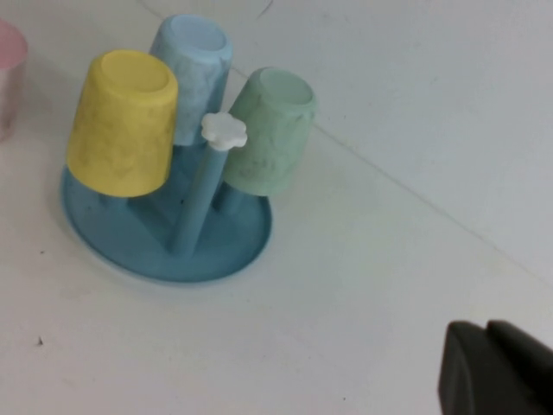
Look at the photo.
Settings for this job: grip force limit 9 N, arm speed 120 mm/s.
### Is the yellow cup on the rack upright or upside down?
The yellow cup is upside down.

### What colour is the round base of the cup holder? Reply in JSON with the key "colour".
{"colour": "blue"}

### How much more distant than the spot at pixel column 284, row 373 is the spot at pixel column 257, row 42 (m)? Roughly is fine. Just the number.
0.22

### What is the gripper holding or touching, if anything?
The gripper does not appear to be holding or touching anything.

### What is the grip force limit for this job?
The grip force limit is 9 N.

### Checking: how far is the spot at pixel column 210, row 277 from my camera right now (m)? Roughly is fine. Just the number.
0.44

